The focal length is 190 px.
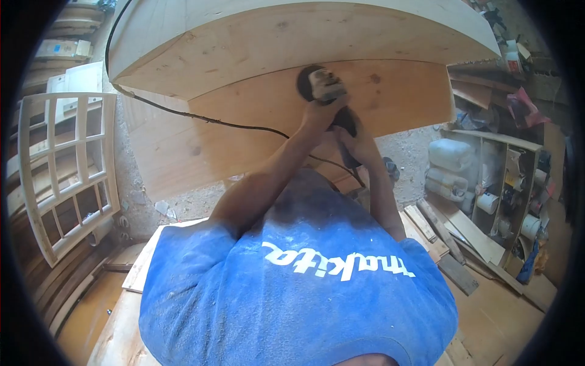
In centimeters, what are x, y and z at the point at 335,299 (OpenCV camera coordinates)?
(4.6, 12.9, 16.8)

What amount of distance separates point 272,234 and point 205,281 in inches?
4.67

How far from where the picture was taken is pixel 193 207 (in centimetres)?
138.3

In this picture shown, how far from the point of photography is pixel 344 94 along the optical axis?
0.38m

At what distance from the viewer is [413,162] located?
4.963ft

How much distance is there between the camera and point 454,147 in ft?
3.77

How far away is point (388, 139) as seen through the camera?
1.43 m

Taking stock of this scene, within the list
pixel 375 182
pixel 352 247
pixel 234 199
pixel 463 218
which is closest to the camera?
pixel 352 247

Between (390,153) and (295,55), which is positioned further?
(390,153)

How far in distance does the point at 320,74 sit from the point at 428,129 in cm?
166.1

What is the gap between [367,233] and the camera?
31.6 cm

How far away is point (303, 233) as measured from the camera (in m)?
0.27

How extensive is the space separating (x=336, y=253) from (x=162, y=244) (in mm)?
279

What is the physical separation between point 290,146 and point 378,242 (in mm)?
247

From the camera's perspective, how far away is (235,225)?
0.35 metres

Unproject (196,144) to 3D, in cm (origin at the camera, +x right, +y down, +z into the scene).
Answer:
(-27.0, -9.9, 47.0)

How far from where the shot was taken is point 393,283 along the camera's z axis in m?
0.19

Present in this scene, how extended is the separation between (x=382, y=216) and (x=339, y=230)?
0.488 ft

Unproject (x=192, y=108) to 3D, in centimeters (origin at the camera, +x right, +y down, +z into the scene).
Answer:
(-27.6, -19.7, 43.7)

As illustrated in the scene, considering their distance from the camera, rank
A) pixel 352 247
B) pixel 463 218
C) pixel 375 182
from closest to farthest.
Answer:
pixel 352 247 → pixel 375 182 → pixel 463 218

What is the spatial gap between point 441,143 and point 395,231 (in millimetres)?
1495

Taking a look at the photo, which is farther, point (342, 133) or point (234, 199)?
point (342, 133)

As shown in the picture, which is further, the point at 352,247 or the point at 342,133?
the point at 342,133
